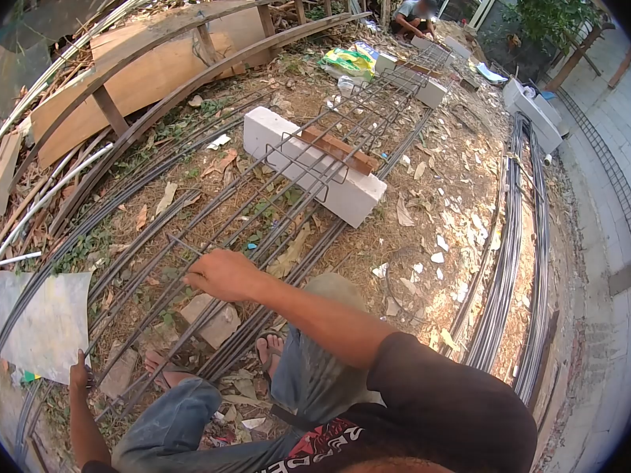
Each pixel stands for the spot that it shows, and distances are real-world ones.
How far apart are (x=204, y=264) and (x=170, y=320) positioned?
42.3 centimetres

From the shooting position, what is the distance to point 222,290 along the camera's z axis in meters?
0.340

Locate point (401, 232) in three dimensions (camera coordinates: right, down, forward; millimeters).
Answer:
(373, -15, 1009)

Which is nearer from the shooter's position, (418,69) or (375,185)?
(375,185)

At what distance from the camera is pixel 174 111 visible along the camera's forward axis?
3.030ft

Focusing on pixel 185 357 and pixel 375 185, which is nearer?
pixel 185 357

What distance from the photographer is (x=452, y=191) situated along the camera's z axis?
120.1cm

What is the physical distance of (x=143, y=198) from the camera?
0.765 meters

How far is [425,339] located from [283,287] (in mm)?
777

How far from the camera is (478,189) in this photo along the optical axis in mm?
1287

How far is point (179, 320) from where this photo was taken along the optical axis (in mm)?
636

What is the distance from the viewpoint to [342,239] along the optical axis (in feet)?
3.018

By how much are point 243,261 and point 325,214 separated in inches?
23.87

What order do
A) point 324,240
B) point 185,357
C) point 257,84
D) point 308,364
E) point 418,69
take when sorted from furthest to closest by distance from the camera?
point 418,69, point 257,84, point 324,240, point 185,357, point 308,364

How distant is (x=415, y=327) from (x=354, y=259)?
1.240 feet

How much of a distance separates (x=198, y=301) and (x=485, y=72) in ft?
15.272

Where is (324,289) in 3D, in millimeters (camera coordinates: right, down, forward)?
(16, 92, 416)

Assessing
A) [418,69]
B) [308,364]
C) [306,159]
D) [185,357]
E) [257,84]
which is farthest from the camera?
[418,69]

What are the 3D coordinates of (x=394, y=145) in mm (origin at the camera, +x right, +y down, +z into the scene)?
(443, -501, 1232)

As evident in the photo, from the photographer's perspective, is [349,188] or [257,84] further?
[257,84]

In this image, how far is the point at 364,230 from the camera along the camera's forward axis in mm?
961

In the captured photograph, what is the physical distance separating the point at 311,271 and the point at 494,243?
110.9cm

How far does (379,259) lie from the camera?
36.57 inches
